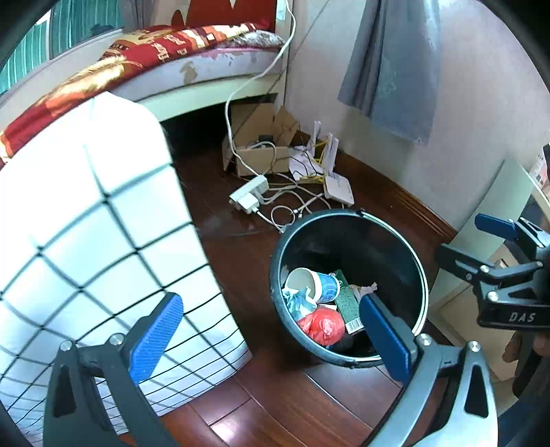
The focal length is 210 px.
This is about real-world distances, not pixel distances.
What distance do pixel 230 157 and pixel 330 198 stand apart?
38.7cm

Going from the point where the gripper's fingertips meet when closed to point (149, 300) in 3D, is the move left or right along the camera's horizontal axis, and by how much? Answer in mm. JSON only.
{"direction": "left", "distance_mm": 85}

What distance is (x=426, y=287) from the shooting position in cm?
24.3

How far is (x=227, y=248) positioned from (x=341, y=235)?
0.32 m

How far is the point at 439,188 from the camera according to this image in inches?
21.85

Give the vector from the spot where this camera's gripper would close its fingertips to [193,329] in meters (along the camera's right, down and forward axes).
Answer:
(-0.071, 0.055, 0.045)

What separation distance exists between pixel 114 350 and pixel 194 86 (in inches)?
29.42

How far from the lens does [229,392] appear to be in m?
0.34

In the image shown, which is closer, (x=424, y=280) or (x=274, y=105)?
(x=424, y=280)

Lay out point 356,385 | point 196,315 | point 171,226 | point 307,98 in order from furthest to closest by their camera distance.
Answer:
point 307,98
point 356,385
point 196,315
point 171,226

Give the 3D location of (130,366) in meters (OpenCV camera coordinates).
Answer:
(-0.054, 0.051, 0.056)

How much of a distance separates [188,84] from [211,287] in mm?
671

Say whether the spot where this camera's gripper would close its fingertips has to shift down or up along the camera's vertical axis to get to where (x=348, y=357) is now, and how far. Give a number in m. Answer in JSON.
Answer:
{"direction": "down", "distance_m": 0.101}

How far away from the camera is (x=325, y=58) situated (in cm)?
59.1

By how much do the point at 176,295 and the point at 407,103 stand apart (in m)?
0.60

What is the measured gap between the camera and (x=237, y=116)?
0.80 m

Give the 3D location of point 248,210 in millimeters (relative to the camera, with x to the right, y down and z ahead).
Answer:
(-61, -70, 618)

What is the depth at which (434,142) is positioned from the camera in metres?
0.49

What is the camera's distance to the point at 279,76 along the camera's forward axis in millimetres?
738

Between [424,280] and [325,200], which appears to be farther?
[325,200]

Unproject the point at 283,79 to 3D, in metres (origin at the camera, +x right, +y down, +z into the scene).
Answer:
(0.062, -0.696, 0.765)

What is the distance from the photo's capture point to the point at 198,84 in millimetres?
546

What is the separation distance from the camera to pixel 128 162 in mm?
79

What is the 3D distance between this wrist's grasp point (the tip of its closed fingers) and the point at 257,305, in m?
0.37

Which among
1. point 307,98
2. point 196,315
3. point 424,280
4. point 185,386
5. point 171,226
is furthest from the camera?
point 307,98

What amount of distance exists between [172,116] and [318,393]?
0.87 m

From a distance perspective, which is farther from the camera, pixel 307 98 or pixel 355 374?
pixel 307 98
